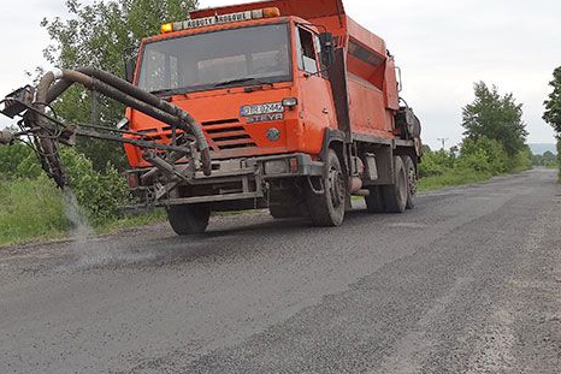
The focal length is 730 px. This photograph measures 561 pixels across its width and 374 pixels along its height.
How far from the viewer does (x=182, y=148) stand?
328 inches

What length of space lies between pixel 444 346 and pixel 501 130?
66934 mm

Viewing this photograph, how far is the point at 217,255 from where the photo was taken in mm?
7491

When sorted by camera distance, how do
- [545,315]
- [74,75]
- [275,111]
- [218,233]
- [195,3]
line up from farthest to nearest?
[195,3] > [218,233] > [275,111] > [74,75] > [545,315]

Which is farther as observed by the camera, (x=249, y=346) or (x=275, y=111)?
(x=275, y=111)

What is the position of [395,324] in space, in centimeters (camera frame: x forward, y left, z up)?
(438, -67, -81)

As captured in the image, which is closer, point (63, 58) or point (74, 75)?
point (74, 75)

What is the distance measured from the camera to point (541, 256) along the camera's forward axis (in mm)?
7231

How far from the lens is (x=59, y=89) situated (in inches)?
265

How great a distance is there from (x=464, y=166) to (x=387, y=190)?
3663 centimetres

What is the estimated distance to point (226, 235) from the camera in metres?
9.98

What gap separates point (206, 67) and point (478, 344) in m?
5.98

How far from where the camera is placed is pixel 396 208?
1381 cm

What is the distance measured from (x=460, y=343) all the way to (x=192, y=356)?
1.43 metres

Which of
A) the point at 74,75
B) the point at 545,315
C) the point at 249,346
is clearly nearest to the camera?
the point at 249,346

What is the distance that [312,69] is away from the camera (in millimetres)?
9514

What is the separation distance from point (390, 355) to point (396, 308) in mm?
1072

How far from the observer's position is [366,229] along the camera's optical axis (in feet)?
32.4

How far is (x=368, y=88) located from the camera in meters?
12.7

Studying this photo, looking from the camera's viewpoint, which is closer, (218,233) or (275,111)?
(275,111)

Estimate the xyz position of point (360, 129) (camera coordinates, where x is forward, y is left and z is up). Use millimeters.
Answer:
(11646, -1267, 923)

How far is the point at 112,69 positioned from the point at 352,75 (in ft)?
18.8

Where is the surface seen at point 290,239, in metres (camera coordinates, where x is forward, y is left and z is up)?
(8.61, -0.12, -0.62)
